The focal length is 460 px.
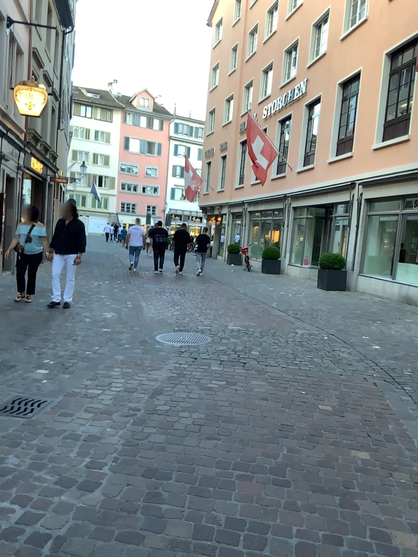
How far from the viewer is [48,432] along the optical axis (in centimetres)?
280

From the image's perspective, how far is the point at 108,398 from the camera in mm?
3467

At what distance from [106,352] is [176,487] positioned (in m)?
2.57

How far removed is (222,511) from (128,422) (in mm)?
1096

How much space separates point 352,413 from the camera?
3584 mm

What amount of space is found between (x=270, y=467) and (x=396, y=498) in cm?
66

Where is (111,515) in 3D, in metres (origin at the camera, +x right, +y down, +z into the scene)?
(-0.43, 1.07, 2.04)

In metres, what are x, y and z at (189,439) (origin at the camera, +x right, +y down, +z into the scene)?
(-0.12, 1.03, 2.86)

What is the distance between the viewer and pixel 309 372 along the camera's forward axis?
181 inches

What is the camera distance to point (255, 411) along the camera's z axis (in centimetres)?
343

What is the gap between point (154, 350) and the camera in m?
4.95

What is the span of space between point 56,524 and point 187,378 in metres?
2.19

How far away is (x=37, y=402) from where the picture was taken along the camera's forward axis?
3.27m

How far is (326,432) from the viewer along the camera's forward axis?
10.3 feet

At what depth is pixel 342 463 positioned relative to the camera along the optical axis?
2719mm

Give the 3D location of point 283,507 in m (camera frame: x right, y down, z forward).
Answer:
(0.36, 1.11, 2.20)
